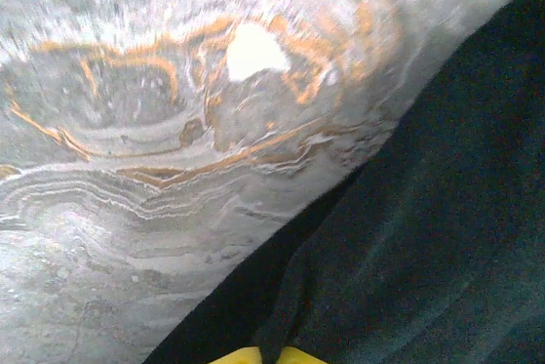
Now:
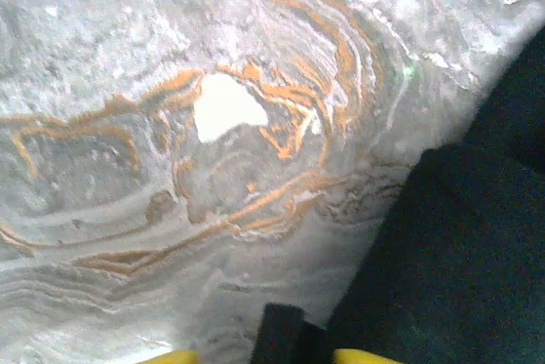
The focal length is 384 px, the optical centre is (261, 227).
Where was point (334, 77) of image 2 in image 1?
[353, 35]
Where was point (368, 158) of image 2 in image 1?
[378, 111]
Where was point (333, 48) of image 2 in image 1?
[354, 9]
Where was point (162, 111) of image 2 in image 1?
[200, 51]
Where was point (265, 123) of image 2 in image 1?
[287, 70]
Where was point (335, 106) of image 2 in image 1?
[351, 61]
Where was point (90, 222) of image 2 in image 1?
[134, 138]
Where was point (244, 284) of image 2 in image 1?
[257, 211]
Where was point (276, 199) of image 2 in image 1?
[291, 138]
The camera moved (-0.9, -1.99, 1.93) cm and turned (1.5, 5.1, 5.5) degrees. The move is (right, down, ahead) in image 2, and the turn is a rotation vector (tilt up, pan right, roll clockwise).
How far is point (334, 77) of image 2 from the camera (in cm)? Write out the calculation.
Same point in image 1: (353, 35)
Lens distortion: small
Without the rotation = (353, 35) rotated by (-1.5, -5.1, -5.5) degrees = (299, 44)
Disparity in x = 299 - 334 = -35 px
Pixels from centre = 299 - 261 = 38 px
Depth = (focal length * move right - pixels from centre * move ahead) / disparity = (384 * (-0.9) - 38 * 1.93) / (-35) = (-345.6 - 73.34) / (-35) = -418.94 / (-35) = 12.0 cm
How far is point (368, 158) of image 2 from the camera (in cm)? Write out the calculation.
Same point in image 1: (378, 111)
Lens distortion: small
Without the rotation = (378, 111) rotated by (-1.5, -5.1, -5.5) degrees = (330, 115)
Disparity in y = 115 - 158 = -43 px
Pixels from centre = 115 - 227 = -112 px
Depth = (focal length * move down - pixels from centre * move ahead) / disparity = (384 * (-1.99) - (-112) * 1.93) / (-43) = (-764.16 - (-216.16)) / (-43) = -548 / (-43) = 12.7 cm
